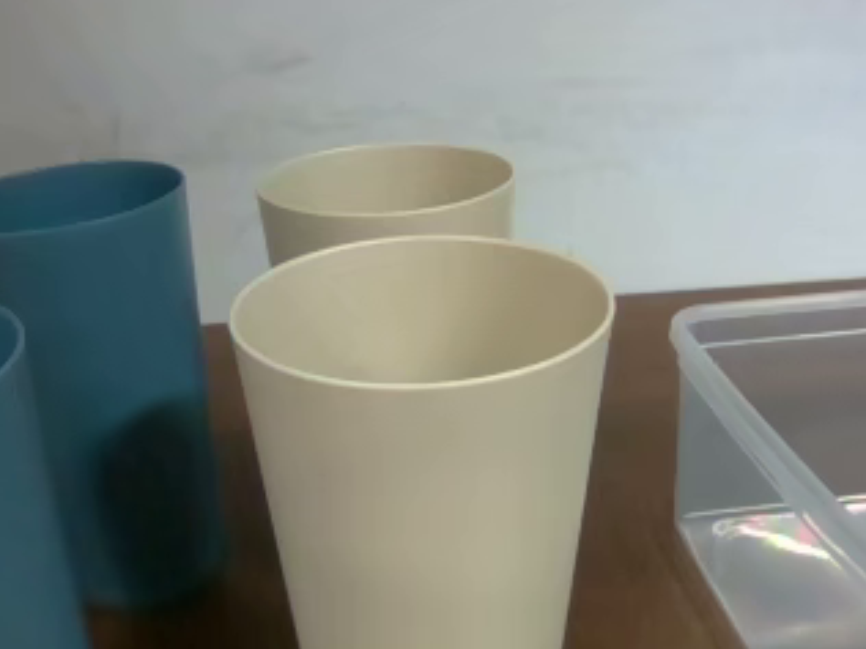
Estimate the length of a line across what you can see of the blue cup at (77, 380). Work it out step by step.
True size: about 17.8 cm
Edge pixels: (54, 169), (103, 604)
Apparent size = sqrt((103 - 54)^2 + (604 - 169)^2) = 438 px
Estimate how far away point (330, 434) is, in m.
0.18
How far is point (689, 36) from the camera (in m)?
0.55
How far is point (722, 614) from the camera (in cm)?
35.0
